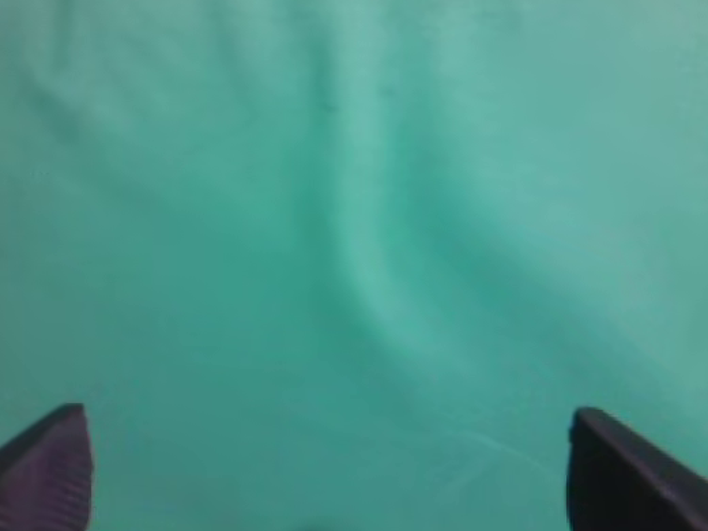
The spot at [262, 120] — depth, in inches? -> Its depth is about 9.2 in.
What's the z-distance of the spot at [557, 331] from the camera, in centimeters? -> The spot at [557, 331] sits about 21.6 cm away.
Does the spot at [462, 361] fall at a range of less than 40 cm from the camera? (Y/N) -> Y
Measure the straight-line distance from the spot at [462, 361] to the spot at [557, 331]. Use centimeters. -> Estimated: 3.1 cm.
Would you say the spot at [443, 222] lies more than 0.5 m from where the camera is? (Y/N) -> N
